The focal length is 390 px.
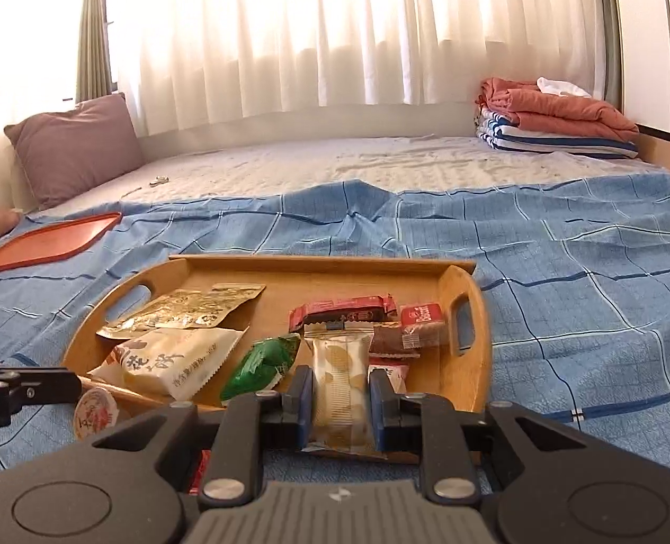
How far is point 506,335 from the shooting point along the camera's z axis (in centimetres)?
31.8

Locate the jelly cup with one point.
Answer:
(96, 412)

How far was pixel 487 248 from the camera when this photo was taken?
46.9 cm

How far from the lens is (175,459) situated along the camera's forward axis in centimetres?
6.7

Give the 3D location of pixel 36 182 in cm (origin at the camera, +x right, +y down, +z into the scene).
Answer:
(-110.8, -33.7, 113.2)

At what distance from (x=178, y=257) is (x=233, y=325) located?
17.5 cm

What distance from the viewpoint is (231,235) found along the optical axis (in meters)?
0.58

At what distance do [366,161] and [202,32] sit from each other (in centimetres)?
102.2

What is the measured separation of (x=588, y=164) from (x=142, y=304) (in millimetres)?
1145

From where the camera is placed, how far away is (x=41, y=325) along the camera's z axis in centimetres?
37.0

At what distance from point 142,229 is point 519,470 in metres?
0.70

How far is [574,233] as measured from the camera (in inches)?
18.43

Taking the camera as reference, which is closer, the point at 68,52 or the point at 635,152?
the point at 635,152

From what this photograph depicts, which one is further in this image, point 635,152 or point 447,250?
point 635,152

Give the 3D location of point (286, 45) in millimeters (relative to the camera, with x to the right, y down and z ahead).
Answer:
(-202, -928, 1422)

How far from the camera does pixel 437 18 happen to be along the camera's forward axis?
4.293ft

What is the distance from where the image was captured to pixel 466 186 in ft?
2.63

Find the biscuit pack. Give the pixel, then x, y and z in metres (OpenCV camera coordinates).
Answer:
(341, 393), at (0.002, 0.040, 0.126)

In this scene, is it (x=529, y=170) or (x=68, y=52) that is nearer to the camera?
(x=529, y=170)
